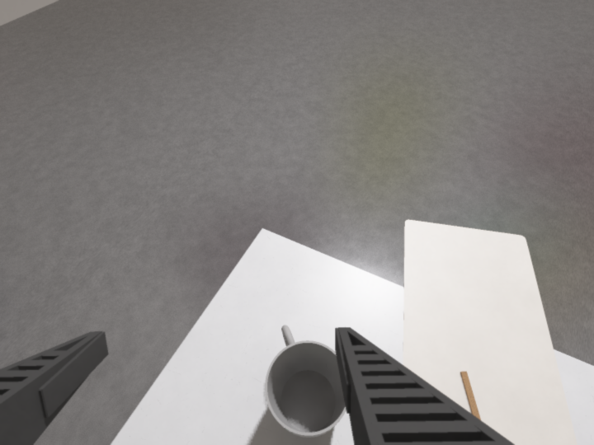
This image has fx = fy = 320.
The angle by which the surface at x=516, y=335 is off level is 0 degrees.
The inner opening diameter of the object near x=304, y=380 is 0.09 m.
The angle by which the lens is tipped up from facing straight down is 37 degrees.
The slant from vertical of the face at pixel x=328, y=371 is 7 degrees.
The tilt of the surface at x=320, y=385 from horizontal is 0 degrees.
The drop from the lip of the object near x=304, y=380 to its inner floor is 0.11 m.
